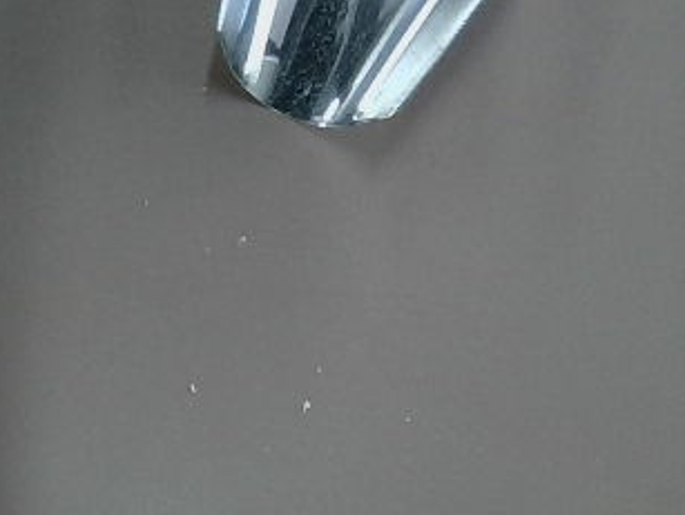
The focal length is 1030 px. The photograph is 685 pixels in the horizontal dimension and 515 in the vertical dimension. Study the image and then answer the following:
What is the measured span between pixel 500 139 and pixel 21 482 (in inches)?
8.21

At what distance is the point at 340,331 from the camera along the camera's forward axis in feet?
1.209

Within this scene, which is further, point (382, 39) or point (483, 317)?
point (483, 317)

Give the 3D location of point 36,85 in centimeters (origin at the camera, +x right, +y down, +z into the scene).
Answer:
(-10.5, -5.9, 34.8)

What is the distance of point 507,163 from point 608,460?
0.114 metres

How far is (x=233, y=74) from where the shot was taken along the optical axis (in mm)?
360

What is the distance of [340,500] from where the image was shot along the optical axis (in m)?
0.369

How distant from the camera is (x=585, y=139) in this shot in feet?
1.258

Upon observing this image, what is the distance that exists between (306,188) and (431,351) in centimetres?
7.4

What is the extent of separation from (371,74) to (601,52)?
90 millimetres

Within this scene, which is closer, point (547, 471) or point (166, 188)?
point (166, 188)

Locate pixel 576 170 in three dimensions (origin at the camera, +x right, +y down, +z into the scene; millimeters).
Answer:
(84, -31, 383)

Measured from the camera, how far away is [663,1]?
388 mm

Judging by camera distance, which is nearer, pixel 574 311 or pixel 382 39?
pixel 382 39

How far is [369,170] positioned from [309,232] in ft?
0.102

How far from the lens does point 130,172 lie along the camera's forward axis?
1.162 feet

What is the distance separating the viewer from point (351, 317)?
14.54 inches

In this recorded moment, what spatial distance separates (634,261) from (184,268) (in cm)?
16.4

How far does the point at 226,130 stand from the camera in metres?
0.360

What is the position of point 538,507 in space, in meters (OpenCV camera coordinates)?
(0.071, 0.091, 0.383)

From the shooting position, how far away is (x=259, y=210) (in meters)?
0.363
